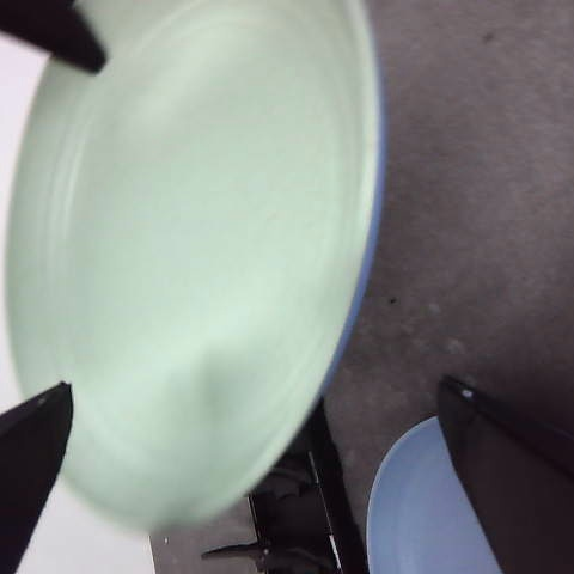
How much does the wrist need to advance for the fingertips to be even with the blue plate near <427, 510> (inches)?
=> approx. 6.4 inches
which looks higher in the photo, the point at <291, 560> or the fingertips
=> the fingertips
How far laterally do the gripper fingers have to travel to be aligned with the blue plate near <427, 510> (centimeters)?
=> 10.9 centimeters right
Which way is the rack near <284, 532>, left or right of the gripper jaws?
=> right
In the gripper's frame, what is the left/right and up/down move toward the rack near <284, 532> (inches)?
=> 0.9 inches right; 10.6 inches down
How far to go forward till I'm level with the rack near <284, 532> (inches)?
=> approx. 9.0 inches
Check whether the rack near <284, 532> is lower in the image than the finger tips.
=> yes
